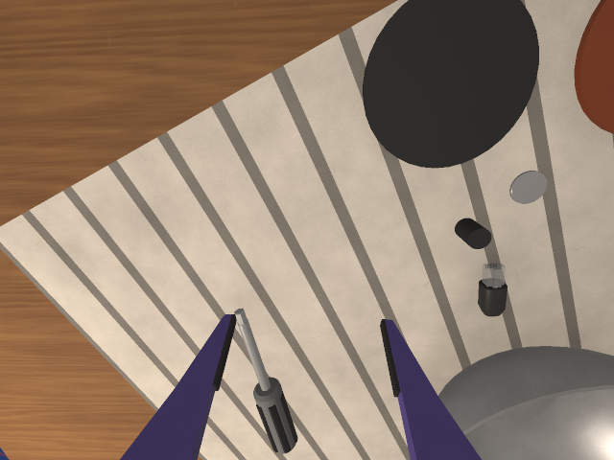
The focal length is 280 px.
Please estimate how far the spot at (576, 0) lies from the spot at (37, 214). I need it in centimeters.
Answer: 35.8 centimeters.
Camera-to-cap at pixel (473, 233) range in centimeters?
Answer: 17.5 centimeters.
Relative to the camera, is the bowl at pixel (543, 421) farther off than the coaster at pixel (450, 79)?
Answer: Yes.
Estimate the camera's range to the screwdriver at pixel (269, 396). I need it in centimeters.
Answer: 23.7 centimeters.
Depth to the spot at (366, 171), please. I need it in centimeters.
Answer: 18.3 centimeters.
